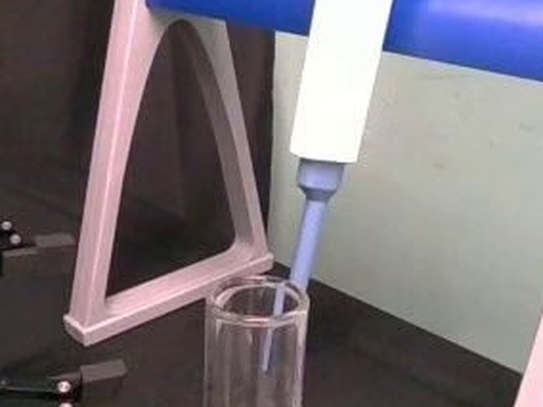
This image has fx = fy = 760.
What depth does the camera see the point at (29, 295) at?
A. 0.52 m B. 1.13 m C. 0.76 m D. 0.35 m
Answer: A
How far apart, point to point, are the point at (444, 125) and the point at (75, 199)?
A. 0.09 m B. 0.18 m C. 0.38 m D. 0.80 m
Answer: C
In this picture, how far from the camera is the point at (161, 362)?
A. 0.18 m B. 0.74 m C. 0.29 m D. 0.46 m
Answer: D
Ranking the point at (75, 199) and the point at (444, 125) by distance from the camera, which comes out farther?
A. the point at (75, 199) B. the point at (444, 125)
Answer: B
Does the point at (184, 383) or the point at (324, 239) sit farther from the camera?
A. the point at (324, 239) B. the point at (184, 383)
Answer: A
Now find how far the point at (262, 2) is from the point at (161, 362).
A. 0.37 m B. 0.23 m C. 0.62 m D. 1.02 m
Answer: B
distance the point at (184, 383) and the point at (324, 239)
A. 0.54 m B. 1.23 m C. 0.82 m D. 1.85 m
Answer: A
Find the depth of the point at (262, 2).
A. 0.36 m B. 0.17 m
Answer: A
